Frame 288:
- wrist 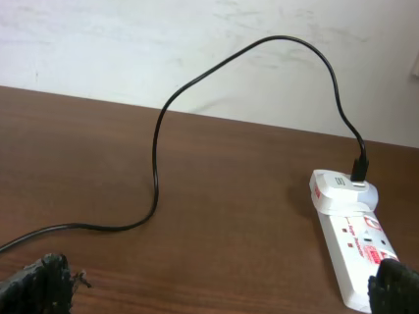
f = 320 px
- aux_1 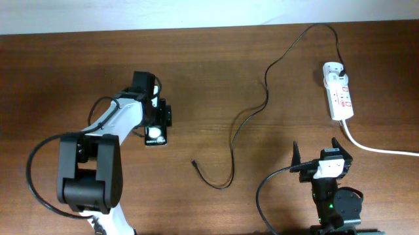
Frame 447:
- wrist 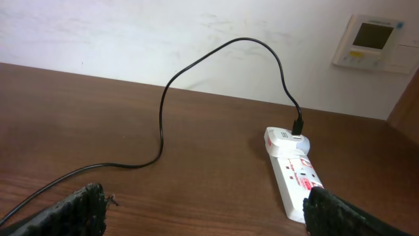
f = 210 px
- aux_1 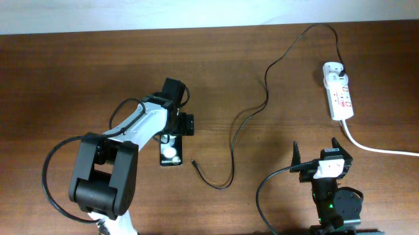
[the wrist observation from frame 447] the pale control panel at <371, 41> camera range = 20.7 inches
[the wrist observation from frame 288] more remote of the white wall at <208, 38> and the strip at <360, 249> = the white wall
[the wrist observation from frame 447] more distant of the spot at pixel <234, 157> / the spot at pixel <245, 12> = the spot at pixel <245, 12>
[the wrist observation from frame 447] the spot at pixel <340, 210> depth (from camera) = 2.8 inches
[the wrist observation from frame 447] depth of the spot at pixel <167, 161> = 13.9 inches
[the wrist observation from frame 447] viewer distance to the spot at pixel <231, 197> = 12.2 inches
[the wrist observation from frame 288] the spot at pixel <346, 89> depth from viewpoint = 22.7 inches
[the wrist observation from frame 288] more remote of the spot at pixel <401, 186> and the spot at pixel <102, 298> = the spot at pixel <401, 186>
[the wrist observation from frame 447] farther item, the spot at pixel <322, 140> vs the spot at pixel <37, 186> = the spot at pixel <322, 140>
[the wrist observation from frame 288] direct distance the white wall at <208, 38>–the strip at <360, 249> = 16.2 inches
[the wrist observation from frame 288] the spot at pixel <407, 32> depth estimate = 20.4 inches
